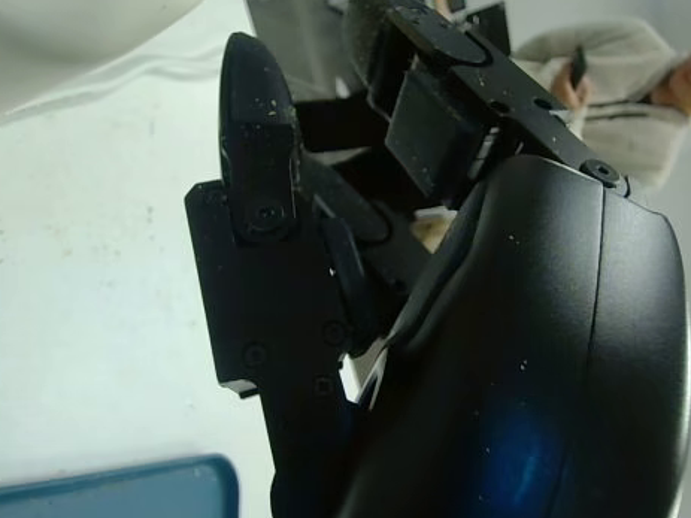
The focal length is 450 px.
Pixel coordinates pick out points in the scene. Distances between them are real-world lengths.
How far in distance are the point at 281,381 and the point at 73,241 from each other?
9.42 inches

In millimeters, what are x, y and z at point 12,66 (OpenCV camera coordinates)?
(-68, -40, 94)

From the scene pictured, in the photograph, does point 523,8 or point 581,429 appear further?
point 523,8

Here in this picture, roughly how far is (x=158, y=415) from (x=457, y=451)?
11.22 inches

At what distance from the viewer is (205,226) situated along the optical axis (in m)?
0.080

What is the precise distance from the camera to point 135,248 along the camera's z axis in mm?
301

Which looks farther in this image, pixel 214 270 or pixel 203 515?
pixel 203 515

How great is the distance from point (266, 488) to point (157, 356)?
15.9cm

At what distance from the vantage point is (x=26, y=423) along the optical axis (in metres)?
0.222

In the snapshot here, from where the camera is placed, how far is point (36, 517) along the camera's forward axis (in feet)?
0.702

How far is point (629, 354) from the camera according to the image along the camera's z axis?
60mm

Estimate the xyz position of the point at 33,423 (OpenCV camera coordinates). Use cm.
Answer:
(-15.2, 8.0, 22.5)

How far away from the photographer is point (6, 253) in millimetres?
228

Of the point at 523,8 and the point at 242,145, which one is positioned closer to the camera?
the point at 242,145

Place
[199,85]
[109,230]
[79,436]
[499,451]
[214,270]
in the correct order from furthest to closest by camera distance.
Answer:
1. [199,85]
2. [109,230]
3. [79,436]
4. [214,270]
5. [499,451]

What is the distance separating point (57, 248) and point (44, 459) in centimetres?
10.8

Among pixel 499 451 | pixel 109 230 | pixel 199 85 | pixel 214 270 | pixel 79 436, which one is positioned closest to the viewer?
pixel 499 451

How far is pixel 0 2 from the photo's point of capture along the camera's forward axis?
82 mm

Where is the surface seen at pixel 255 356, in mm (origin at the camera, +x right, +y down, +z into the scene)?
(-15, 16, 75)

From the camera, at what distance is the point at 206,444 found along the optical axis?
0.326m

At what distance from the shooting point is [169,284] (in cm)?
32.3

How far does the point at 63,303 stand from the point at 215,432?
0.146 m

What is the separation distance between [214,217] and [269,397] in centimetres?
3.3
